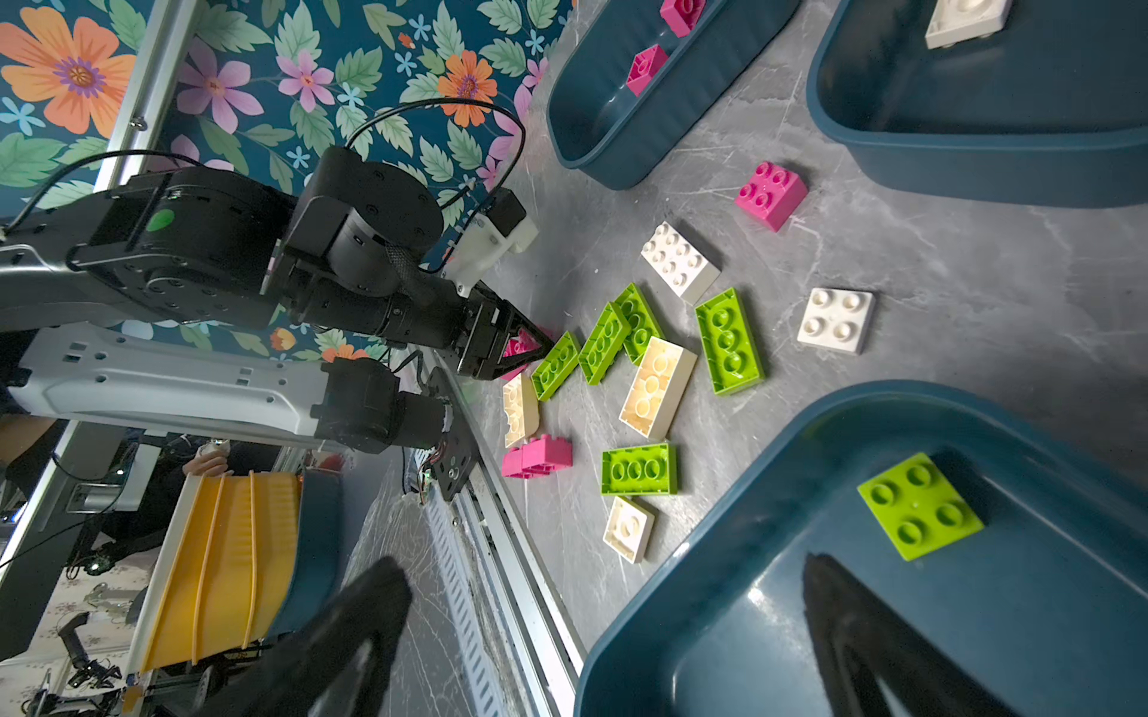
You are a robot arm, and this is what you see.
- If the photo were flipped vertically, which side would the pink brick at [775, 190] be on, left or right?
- Right.
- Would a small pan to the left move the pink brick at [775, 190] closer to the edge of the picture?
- Yes.
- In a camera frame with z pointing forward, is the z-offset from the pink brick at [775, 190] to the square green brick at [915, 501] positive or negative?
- Negative.
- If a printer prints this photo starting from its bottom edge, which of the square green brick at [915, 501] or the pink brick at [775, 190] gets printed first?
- The square green brick.
